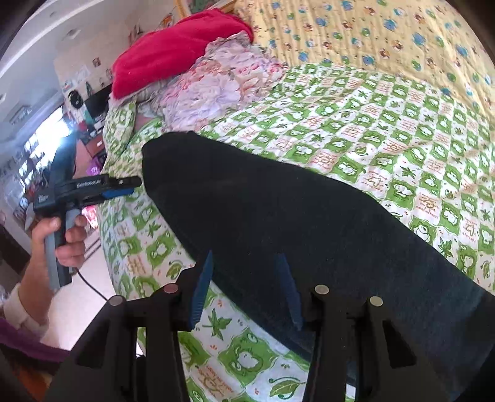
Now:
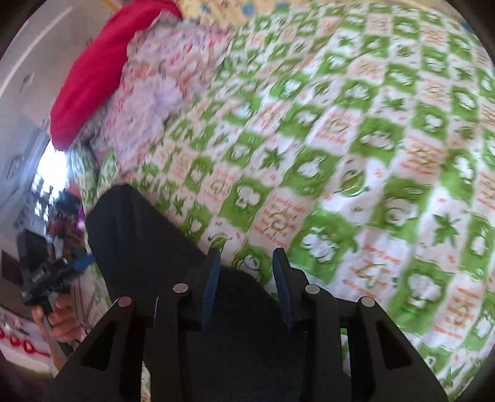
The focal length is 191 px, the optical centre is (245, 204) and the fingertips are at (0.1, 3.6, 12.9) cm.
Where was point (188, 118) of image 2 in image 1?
[248, 112]
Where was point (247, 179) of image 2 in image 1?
[303, 144]
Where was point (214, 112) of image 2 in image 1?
[273, 112]
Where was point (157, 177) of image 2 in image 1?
[220, 138]
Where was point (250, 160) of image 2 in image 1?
[303, 137]
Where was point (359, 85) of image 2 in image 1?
[364, 117]
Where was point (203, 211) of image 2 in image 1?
[271, 155]
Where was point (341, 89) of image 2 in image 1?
[355, 117]
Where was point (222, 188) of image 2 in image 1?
[285, 146]
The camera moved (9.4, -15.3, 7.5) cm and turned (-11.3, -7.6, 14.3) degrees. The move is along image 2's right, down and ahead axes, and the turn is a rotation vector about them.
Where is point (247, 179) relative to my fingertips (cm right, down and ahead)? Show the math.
In image 1: (303, 144)
Lens distortion: too large to triangulate
Depth ≈ 17.6 cm
Right of the camera = (x - centre x) * depth / focal length = (247 - 245) * 17.6 / 191 = 0.2 cm
Down from the camera = (y - centre y) * depth / focal length = (179 - 204) * 17.6 / 191 = -2.3 cm
Offset = (right, down, depth) - fingertips = (0.2, -2.3, 17.6) - (0.1, 3.6, 12.9) = (0.1, -5.9, 4.7) cm
Between the fingers? no
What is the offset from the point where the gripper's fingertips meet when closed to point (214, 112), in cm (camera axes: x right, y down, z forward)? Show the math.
In image 1: (273, 112)
Lens distortion: too large to triangulate
Depth ≈ 25.7 cm
Right of the camera ≈ -4.7 cm
Down from the camera ≈ -13.5 cm
Offset = (right, down, depth) - fingertips = (-4.7, -13.5, 25.7) - (0.1, 3.6, 12.9) = (-4.8, -17.1, 12.8) cm
Between the fingers? no
